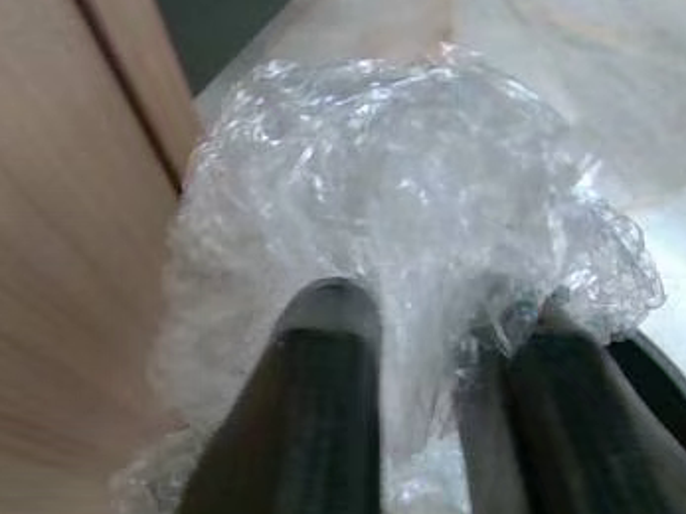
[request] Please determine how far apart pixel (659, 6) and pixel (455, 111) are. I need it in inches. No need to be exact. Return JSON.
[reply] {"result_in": 35}
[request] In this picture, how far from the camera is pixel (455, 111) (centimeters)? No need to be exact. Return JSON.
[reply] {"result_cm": 12}
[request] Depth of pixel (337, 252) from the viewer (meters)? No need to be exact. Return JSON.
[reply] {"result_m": 0.11}
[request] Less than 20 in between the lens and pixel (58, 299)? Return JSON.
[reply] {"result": true}
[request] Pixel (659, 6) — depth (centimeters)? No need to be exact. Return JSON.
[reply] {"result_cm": 89}
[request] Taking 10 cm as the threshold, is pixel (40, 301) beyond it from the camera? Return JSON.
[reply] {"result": true}
